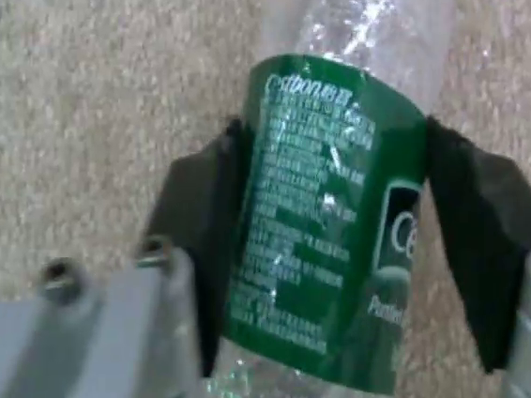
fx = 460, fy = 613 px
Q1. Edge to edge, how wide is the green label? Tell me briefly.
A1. 1.9in

